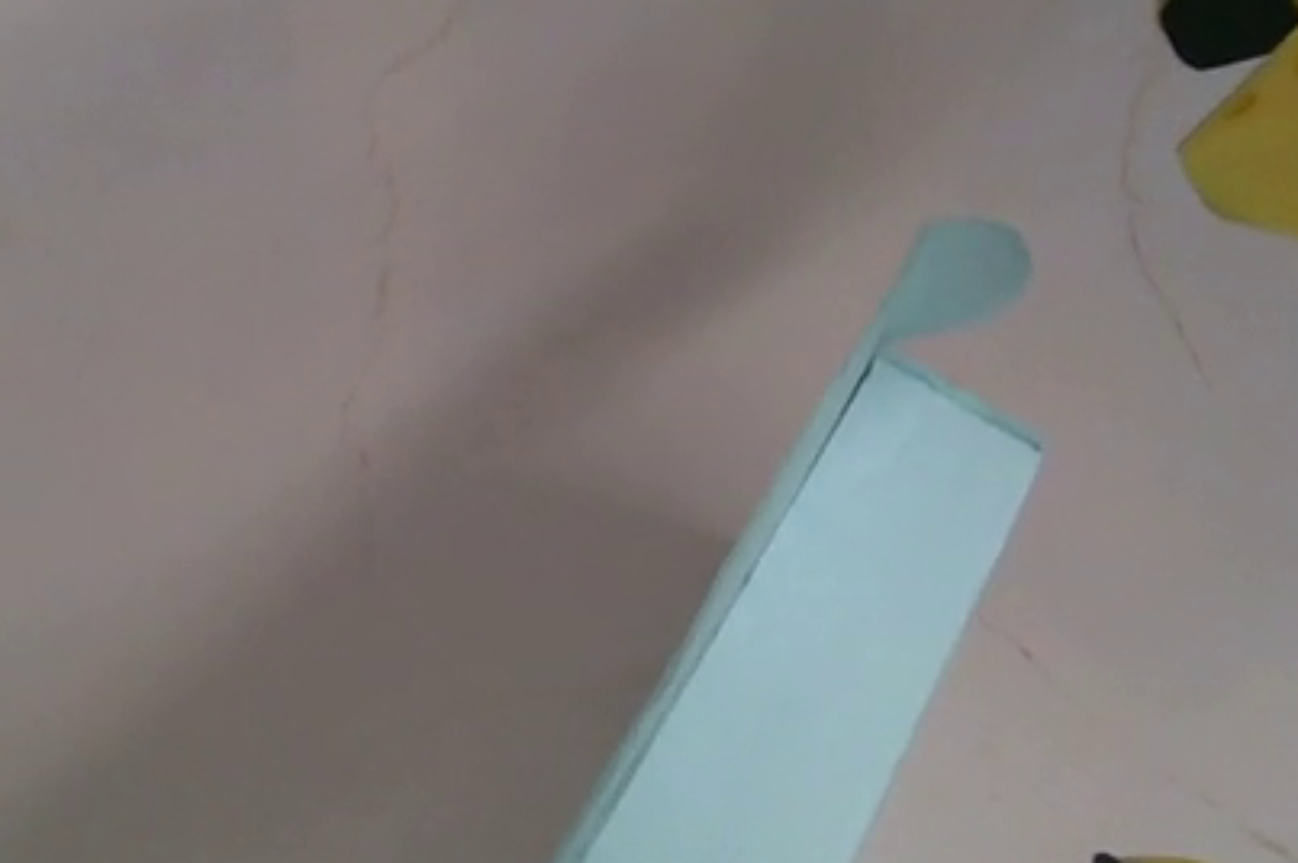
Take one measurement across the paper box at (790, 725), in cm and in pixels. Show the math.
Real span ≈ 4.2 cm
Endpoints: (674, 662), (891, 781)
Apparent span = √((891 - 674)² + (781 - 662)²) = 247 px
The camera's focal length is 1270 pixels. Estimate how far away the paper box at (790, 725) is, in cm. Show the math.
Depth = focal length · real span / apparent span = 1270 · 4.2 / 247 = 21.6 cm
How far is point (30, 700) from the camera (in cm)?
31.2
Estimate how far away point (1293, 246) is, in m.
0.435
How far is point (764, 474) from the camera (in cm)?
36.6
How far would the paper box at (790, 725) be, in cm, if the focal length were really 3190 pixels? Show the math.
Depth = focal length · real span / apparent span = 3190 · 4.2 / 247 = 54.2 cm
